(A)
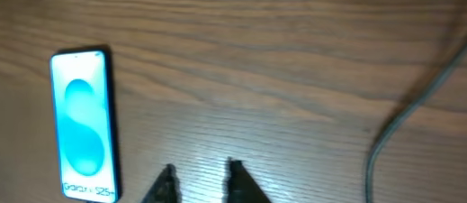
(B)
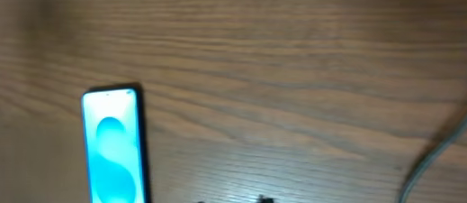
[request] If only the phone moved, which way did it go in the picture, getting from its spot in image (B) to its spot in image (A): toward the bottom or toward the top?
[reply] toward the top
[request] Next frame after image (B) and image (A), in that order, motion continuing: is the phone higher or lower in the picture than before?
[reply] higher
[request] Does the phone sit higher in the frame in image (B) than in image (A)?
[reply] no
